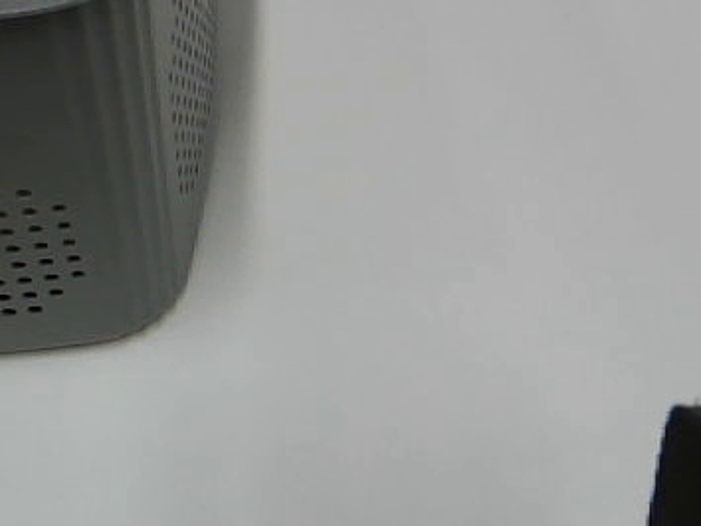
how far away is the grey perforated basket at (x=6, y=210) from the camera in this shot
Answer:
Approx. 34.1 cm
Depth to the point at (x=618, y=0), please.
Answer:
Approx. 59.5 cm
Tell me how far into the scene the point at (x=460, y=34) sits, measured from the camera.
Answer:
Approx. 57.0 cm
